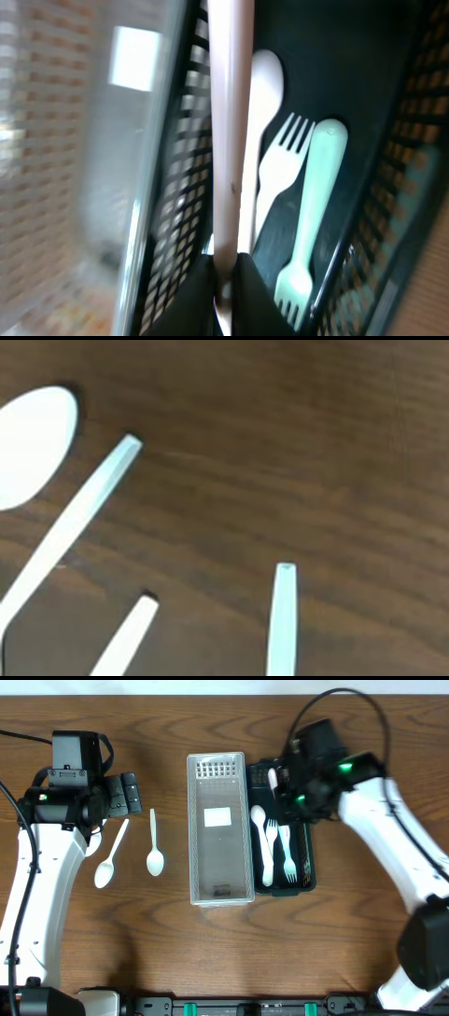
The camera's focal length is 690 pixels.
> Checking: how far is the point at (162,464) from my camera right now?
Roughly 30.6 cm from the viewpoint.
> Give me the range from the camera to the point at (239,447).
The depth is 31.2 cm.
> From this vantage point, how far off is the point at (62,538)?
That's 29.4 cm.
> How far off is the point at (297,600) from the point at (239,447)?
About 7.1 cm apart.
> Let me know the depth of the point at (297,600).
30.1 cm.
